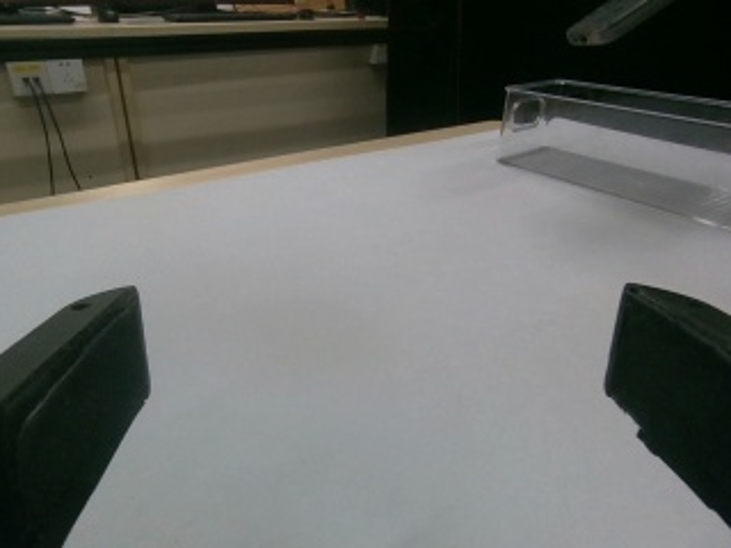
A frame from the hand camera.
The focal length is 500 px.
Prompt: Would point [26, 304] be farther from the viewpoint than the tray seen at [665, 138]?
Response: No

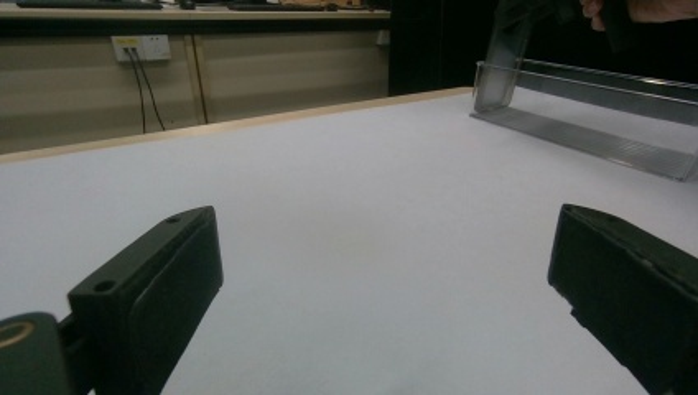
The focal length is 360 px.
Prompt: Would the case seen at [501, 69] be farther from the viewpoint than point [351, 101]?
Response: No

